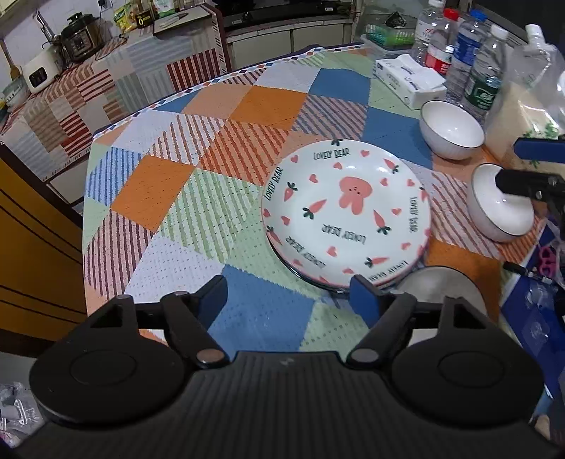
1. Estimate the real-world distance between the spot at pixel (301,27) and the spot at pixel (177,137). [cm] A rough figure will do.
Roughly 117 cm
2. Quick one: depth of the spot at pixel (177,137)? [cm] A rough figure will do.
Roughly 46 cm
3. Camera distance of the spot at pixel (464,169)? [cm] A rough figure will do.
Roughly 38 cm
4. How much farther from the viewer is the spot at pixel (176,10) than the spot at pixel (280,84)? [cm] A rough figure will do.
Roughly 53 cm
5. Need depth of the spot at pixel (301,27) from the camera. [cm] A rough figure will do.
Roughly 116 cm
